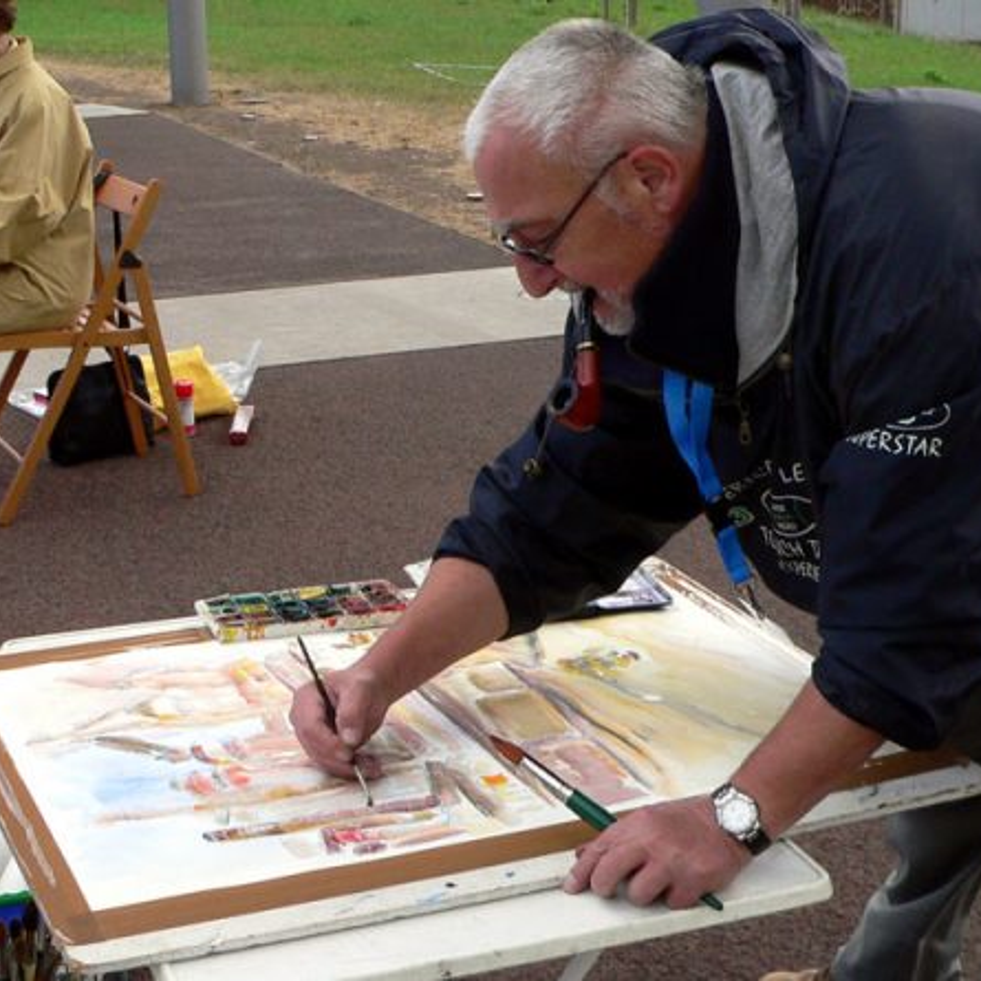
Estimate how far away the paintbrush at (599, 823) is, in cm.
234.0
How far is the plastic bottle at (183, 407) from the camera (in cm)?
668.6
